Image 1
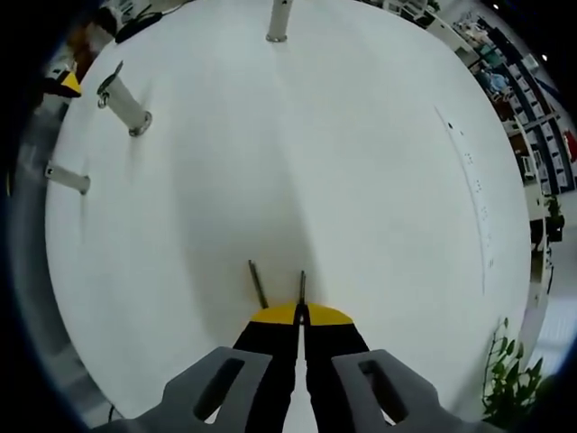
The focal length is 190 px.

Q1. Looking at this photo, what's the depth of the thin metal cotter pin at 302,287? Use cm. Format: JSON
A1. {"value_cm": 12.3}

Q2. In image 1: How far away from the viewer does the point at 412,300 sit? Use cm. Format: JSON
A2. {"value_cm": 13.8}

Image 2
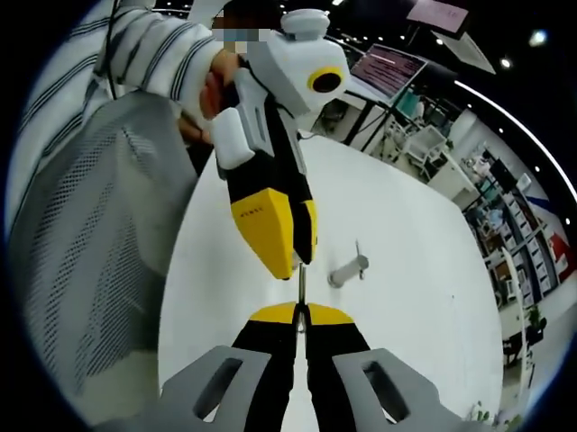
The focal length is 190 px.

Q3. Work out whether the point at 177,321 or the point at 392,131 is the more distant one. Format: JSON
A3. {"value": "point at 392,131"}

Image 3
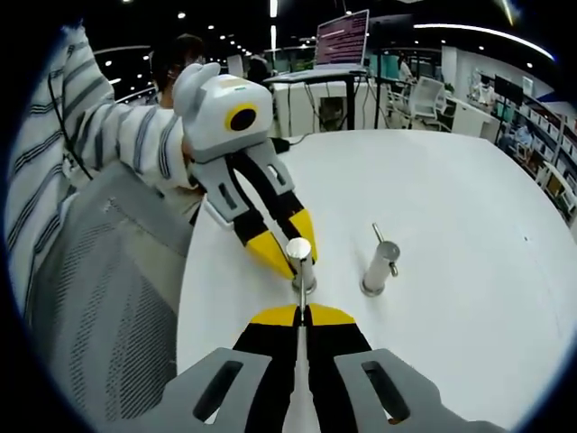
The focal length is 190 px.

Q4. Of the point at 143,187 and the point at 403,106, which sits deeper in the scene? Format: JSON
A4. {"value": "point at 403,106"}

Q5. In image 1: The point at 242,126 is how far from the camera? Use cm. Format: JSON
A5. {"value_cm": 12.9}

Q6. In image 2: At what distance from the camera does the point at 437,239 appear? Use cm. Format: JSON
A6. {"value_cm": 45.5}

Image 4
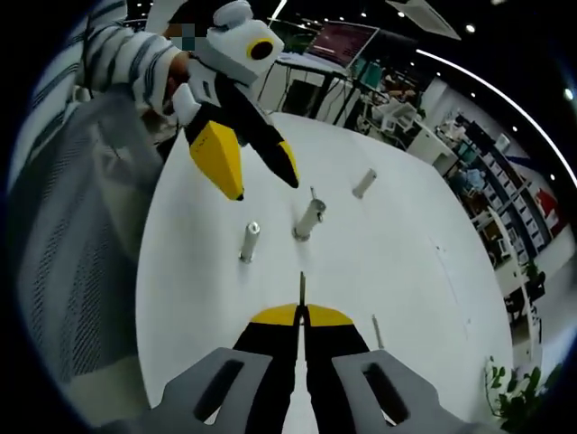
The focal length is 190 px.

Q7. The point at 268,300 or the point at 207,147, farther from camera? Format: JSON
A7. {"value": "point at 268,300"}

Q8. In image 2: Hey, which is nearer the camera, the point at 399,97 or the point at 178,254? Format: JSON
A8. {"value": "point at 178,254"}

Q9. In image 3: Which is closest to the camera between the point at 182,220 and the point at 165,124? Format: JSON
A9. {"value": "point at 165,124"}

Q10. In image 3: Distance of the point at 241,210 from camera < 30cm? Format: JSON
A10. {"value": true}

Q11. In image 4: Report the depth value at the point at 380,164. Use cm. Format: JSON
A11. {"value_cm": 52.8}

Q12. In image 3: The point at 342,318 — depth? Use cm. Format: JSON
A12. {"value_cm": 8.7}

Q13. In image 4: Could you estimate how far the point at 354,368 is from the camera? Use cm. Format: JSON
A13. {"value_cm": 4.7}

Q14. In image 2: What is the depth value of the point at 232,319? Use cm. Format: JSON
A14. {"value_cm": 17.9}

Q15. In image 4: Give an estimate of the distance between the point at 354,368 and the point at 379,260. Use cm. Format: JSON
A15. {"value_cm": 27.2}

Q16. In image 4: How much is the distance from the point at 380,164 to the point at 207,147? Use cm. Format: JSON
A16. {"value_cm": 55.1}

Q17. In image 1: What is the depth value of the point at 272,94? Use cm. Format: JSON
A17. {"value_cm": 13.7}

